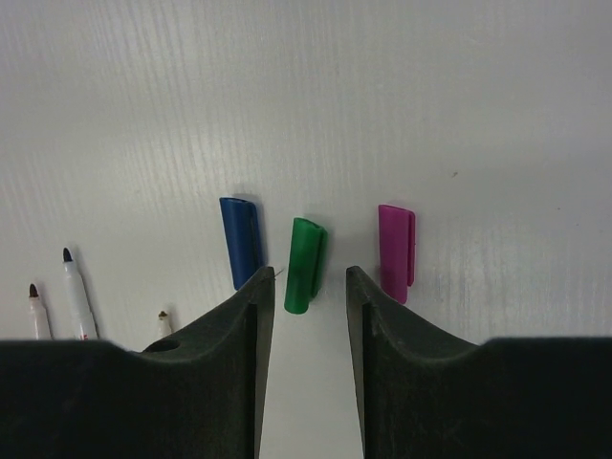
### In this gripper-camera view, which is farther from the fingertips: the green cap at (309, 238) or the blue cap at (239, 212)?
the blue cap

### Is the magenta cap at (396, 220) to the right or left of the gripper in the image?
right

